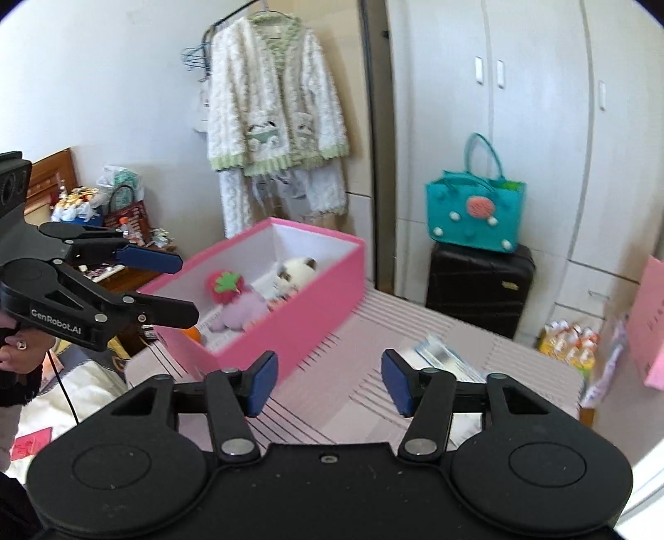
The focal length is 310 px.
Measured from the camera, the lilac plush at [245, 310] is 43.2 cm away.
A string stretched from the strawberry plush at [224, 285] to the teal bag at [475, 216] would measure 70.3 cm.
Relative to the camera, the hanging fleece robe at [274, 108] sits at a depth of 92.5 cm.
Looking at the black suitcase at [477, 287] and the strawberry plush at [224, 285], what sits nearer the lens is the strawberry plush.
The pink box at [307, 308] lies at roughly 36.6 cm from the camera.
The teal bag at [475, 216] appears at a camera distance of 79.7 cm.
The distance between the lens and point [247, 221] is 111.1 cm.
